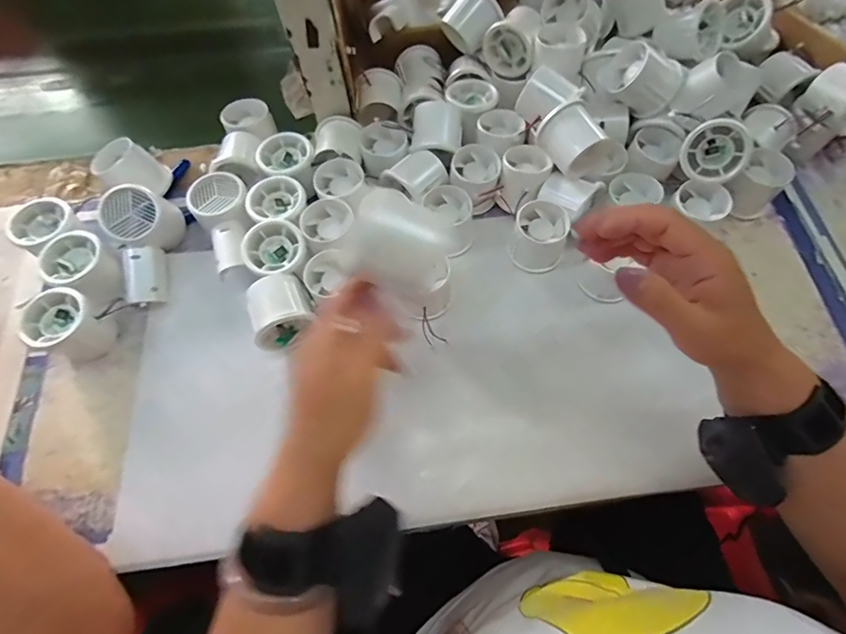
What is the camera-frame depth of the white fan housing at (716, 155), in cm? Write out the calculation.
Edge pixels: (679, 151), (753, 151)
Actual span across the view: about 7.0 cm
Apparent span = 753 - 679 = 74 px
Focal length: about 460 px
Distance = focal length * actual span / apparent span = 460 * 7.0 / 74 = 43.5 cm
